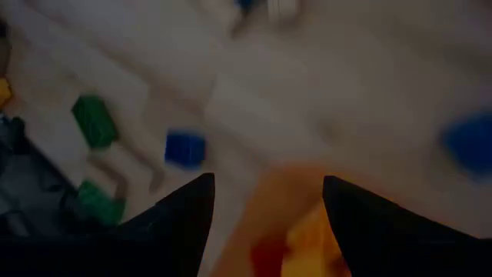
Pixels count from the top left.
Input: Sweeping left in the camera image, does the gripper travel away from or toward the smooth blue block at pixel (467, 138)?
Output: away from
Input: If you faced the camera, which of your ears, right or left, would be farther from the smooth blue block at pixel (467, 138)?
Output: right
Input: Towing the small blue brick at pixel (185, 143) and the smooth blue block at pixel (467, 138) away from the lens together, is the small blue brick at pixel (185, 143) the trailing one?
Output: no
